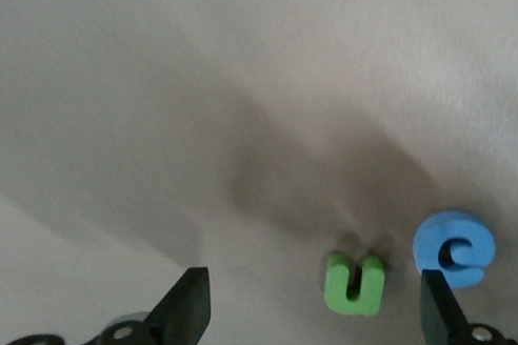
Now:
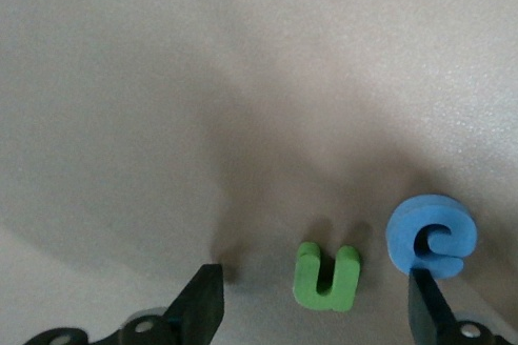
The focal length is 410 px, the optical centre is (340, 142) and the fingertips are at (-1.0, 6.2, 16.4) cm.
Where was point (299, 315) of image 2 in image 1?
[331, 319]
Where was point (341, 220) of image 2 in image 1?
[366, 231]
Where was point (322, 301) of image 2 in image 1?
[351, 307]
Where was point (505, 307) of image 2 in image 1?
out of view
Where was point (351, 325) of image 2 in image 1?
[377, 328]
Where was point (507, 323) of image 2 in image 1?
out of view
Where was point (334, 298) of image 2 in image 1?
[362, 304]
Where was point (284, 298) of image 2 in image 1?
[316, 304]
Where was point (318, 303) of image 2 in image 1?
[348, 308]
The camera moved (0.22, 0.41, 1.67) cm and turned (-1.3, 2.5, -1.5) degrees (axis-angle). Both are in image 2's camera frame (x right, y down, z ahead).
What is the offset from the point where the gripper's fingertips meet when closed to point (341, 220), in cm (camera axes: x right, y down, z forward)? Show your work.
In image 1: (366, 231)
Lens distortion: small
Corrected for the turn = (366, 231) rotated by (1.3, -2.5, 1.5) degrees = (346, 222)
Disparity in x = 346 - 341 = 5 px, too small to triangulate
Depth by eye ≈ 14.5 cm
Right of the camera = (x - centre x) × depth / focal length = (341 - 340) × 14.5 / 410 = 0.0 cm
Down from the camera = (y - centre y) × depth / focal length = (220 - 142) × 14.5 / 410 = 2.8 cm
Offset = (right, down, depth) - fingertips = (0.0, 2.8, 14.5) - (-1.0, 6.2, 16.4) = (1.0, -3.4, -1.9) cm
Between the fingers? no
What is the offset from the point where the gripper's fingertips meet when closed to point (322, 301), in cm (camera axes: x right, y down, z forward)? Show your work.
In image 1: (351, 307)
Lens distortion: small
Corrected for the turn = (351, 307) rotated by (1.3, -2.5, 1.5) degrees = (329, 296)
Disparity in x = 329 - 322 = 7 px, too small to triangulate
Depth by eye ≈ 14.5 cm
Right of the camera = (x - centre x) × depth / focal length = (322 - 340) × 14.5 / 410 = -0.6 cm
Down from the camera = (y - centre y) × depth / focal length = (301 - 142) × 14.5 / 410 = 5.6 cm
Offset = (right, down, depth) - fingertips = (-0.6, 5.6, 14.5) - (-1.0, 6.2, 16.4) = (0.4, -0.6, -1.9) cm
Between the fingers? yes
